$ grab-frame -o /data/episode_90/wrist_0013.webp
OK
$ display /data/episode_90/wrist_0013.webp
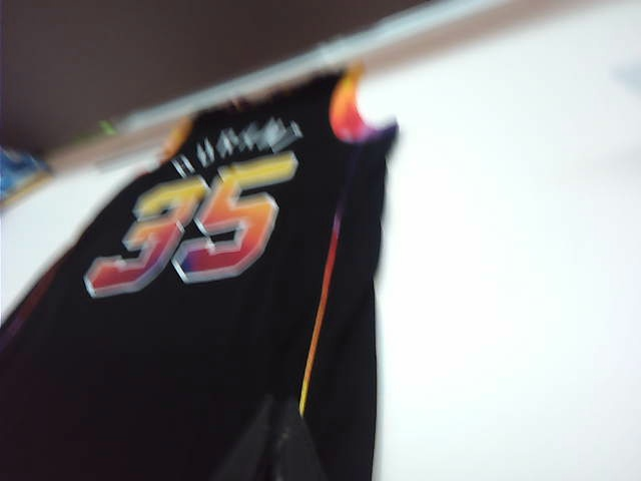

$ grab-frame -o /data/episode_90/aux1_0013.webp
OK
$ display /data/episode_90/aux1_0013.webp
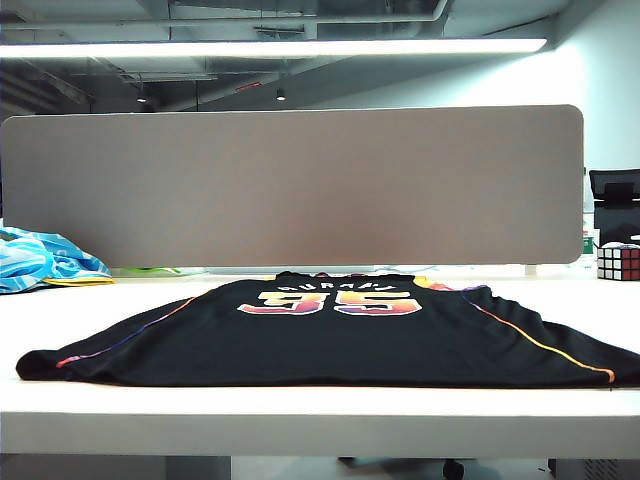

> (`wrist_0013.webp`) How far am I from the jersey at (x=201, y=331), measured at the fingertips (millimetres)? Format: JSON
{"estimate_mm": 288}
